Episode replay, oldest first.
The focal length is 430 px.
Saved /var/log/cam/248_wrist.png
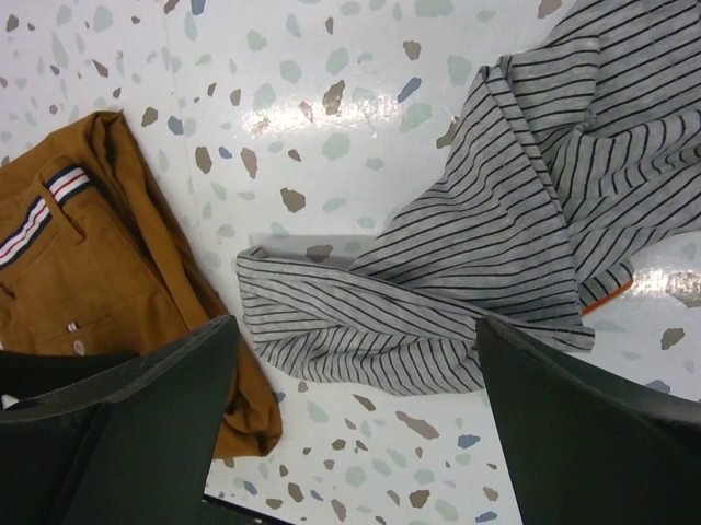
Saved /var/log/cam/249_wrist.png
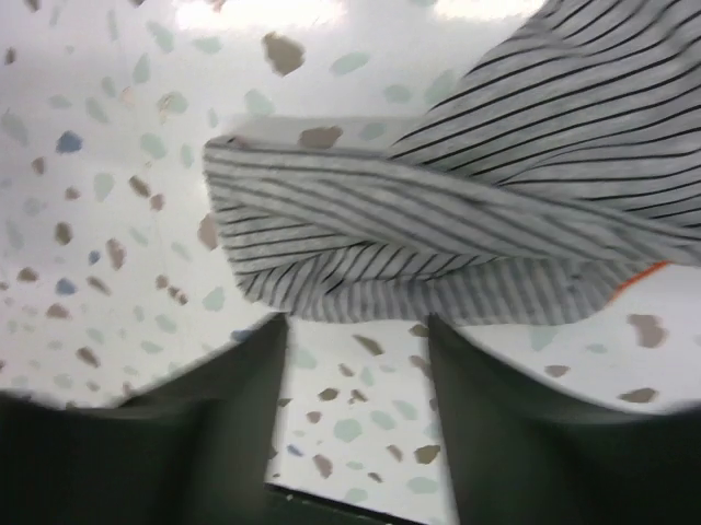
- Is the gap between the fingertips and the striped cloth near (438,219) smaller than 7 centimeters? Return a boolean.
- True
